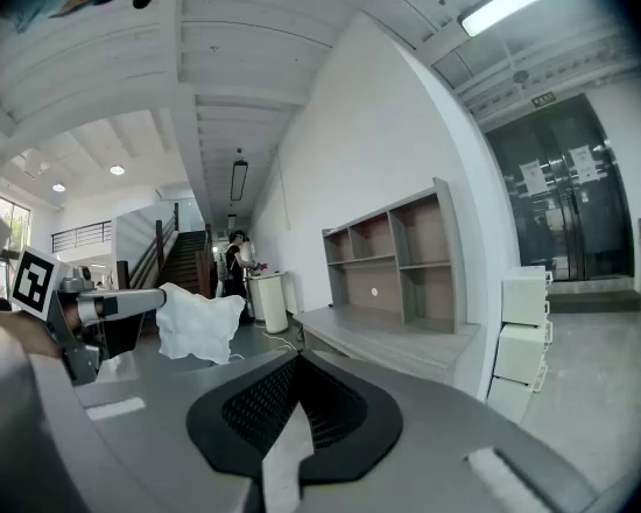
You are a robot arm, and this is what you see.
Depth-wise, which is further back, pixel (311,303) or pixel (332,129)?
(1) pixel (332,129)
(2) pixel (311,303)
2
Depth-wise, which is further back, pixel (431,275) or pixel (205,169)?
(1) pixel (431,275)
(2) pixel (205,169)
2
Depth-wise, which is further back, pixel (347,153) or pixel (197,232)?
(1) pixel (347,153)
(2) pixel (197,232)
2
Estimate depth: pixel (326,116).
(1) 1.27 m
(2) 0.62 m
(3) 2.60 m
(4) 5.34 m
1
In three-dimensional space, how far apart are pixel (326,116) and pixel (347,153)?
(1) 0.87 m
(2) 0.15 m
(3) 0.49 m
(4) 0.27 m
3
